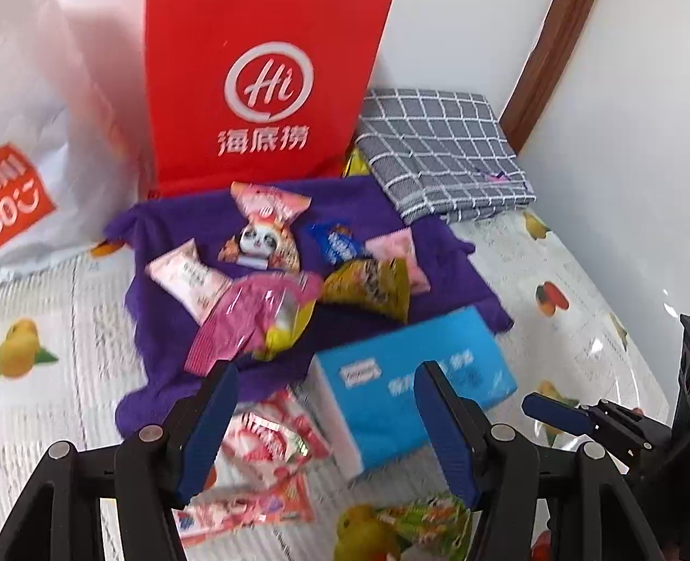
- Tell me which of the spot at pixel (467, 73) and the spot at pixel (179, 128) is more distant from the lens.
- the spot at pixel (467, 73)
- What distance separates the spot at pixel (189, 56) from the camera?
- 21.3cm
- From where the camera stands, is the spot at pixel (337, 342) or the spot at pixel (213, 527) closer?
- the spot at pixel (213, 527)
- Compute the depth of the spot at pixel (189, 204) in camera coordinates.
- 32.2cm
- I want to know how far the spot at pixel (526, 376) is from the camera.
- 32.7cm
